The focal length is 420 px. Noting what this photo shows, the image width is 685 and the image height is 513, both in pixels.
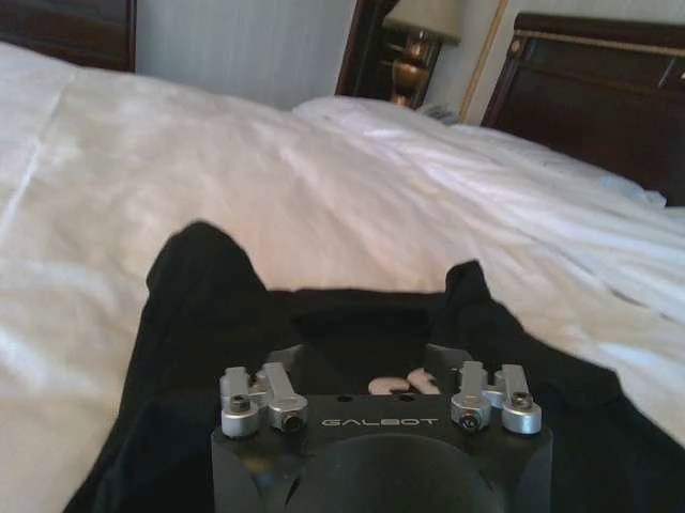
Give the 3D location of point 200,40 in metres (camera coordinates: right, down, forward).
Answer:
(-1.019, -1.571, 2.948)

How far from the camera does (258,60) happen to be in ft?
10.45

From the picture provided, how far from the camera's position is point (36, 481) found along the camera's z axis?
0.657 feet

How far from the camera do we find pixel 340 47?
3.42 m

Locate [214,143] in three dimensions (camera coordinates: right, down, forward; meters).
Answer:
(-0.241, -0.219, 0.775)

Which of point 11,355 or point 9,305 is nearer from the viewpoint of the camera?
point 11,355

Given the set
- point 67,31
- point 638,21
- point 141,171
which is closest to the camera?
point 141,171

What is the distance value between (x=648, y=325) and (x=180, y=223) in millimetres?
624

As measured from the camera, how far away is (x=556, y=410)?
13.25 inches

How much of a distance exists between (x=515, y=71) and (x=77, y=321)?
218.6 cm

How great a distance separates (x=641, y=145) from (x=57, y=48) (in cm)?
282.6

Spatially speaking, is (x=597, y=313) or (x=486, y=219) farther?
(x=486, y=219)

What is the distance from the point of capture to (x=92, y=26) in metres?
2.26

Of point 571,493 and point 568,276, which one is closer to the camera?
point 571,493

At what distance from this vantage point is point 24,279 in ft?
1.01

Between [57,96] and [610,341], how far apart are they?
3.136ft

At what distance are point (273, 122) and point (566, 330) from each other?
2.923ft

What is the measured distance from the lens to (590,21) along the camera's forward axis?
167.2cm

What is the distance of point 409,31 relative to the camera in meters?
2.33

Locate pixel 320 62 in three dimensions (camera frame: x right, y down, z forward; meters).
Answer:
(-0.200, -1.624, 3.404)

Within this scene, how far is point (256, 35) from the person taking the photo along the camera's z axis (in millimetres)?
3094

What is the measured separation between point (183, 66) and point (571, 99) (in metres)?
2.53

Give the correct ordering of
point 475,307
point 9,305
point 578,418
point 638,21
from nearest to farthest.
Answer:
point 9,305
point 578,418
point 475,307
point 638,21
